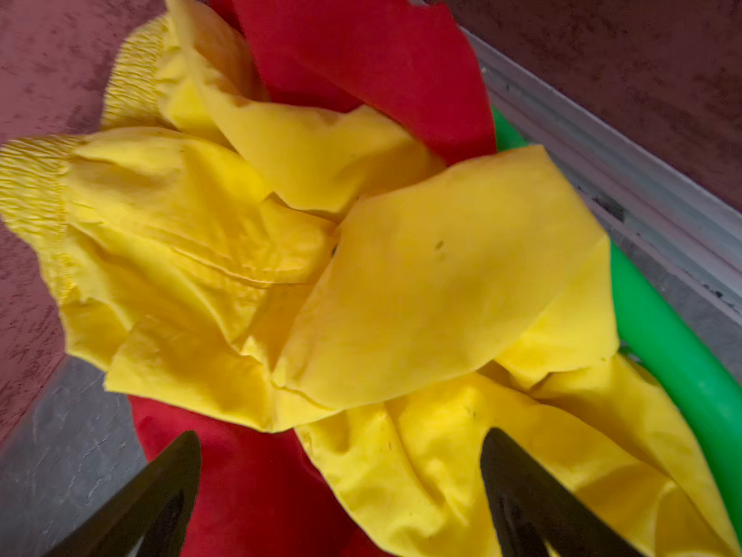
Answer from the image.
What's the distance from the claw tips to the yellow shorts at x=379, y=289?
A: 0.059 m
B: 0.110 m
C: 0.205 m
A
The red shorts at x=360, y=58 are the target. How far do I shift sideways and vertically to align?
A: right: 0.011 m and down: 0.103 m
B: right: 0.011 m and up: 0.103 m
B
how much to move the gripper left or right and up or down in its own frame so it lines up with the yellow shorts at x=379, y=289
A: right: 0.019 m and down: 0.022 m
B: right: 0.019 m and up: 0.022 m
B
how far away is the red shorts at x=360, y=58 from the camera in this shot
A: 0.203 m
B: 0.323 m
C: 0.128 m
C
